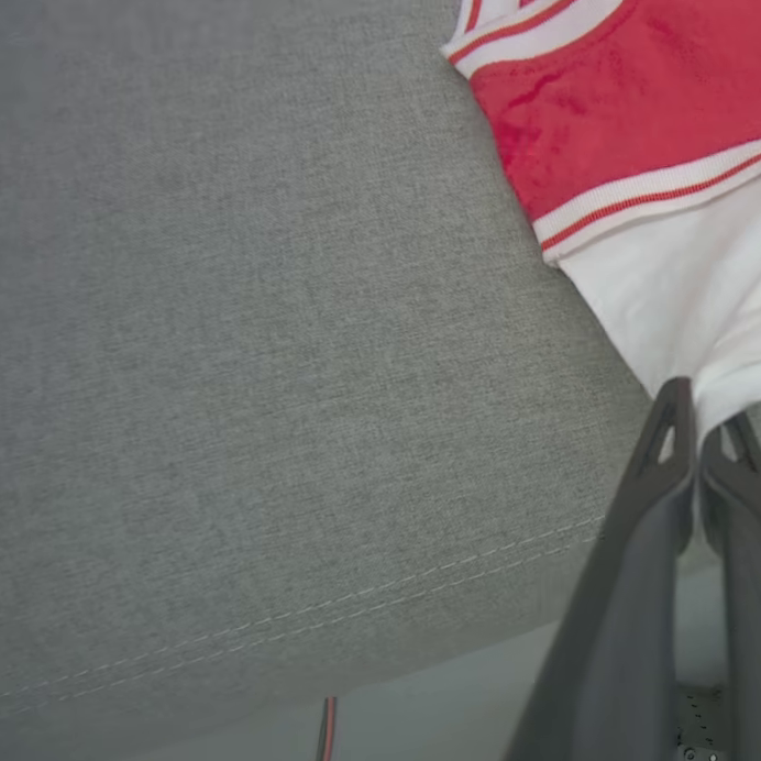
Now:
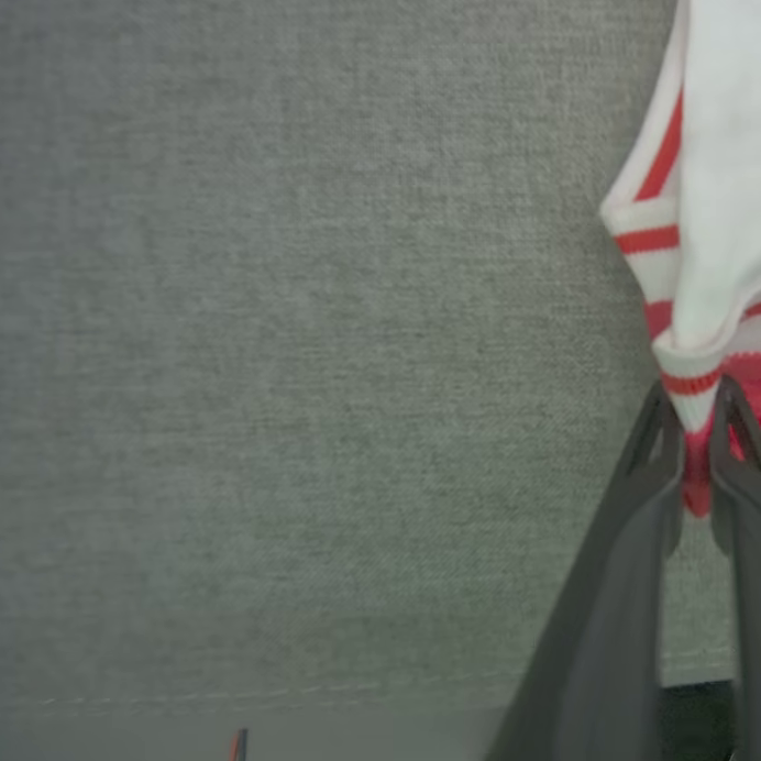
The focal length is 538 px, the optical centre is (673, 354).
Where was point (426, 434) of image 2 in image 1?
[481, 382]
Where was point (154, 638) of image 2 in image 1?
[333, 550]
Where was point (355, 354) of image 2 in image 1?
[434, 347]
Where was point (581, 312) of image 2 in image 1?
[553, 298]
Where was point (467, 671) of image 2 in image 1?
[532, 527]
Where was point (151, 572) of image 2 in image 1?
[329, 505]
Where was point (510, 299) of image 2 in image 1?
[513, 299]
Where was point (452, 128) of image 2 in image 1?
[464, 220]
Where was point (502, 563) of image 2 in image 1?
[539, 449]
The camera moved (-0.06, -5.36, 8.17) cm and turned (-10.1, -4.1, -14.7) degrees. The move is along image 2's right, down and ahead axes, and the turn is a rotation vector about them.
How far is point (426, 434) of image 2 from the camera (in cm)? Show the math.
In image 1: (481, 382)
Lens distortion: small
Without the rotation = (481, 382) rotated by (10.1, 4.1, 14.7) degrees = (532, 244)
Disparity in y = 244 - 434 = -190 px
Pixels from centre = 244 - 354 = -110 px
Depth = (focal length · move down - pixels from centre · move ahead) / disparity = (538 · (-5.36) - (-110) · 8.17) / (-190) = (-2883.68 - (-898.7)) / (-190) = -1984.98 / (-190) = 10.4 cm
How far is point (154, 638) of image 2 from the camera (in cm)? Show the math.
In image 1: (333, 550)
Lens distortion: too large to triangulate
Depth ≈ 10.3 cm
